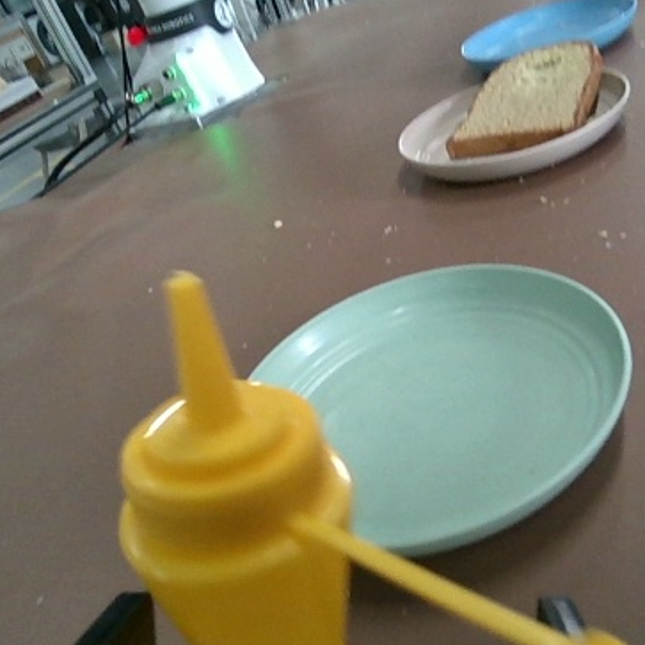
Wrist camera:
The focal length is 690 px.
Question: With the gripper fixed, is moving the yellow squeeze bottle at (233, 459) to the right what it would take to align them?
Answer: Yes

Question: Is the gripper positioned left of the mint-green plate at (466, 386)?
Answer: Yes

Question: Relative to the camera, is the yellow squeeze bottle at (233, 459) closer or farther than the mint-green plate at (466, 386)?
Answer: Closer

